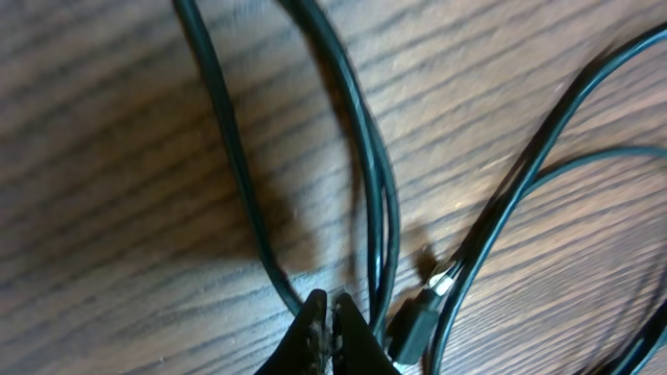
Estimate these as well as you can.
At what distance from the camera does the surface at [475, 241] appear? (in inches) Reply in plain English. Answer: The distance from the camera to the surface at [475, 241] is 4.7in.
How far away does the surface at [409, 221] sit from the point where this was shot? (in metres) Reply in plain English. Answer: The z-distance from the camera to the surface at [409, 221] is 0.110m.
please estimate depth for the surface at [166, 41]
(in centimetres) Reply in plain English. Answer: The surface at [166, 41] is at a depth of 7.9cm.
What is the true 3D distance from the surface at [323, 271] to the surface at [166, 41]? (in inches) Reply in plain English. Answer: Measured point to point, the surface at [323, 271] and the surface at [166, 41] are 3.0in apart.
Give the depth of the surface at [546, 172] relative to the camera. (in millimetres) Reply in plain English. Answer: The camera sees the surface at [546, 172] at a depth of 117mm.
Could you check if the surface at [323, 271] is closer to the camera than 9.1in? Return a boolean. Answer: true
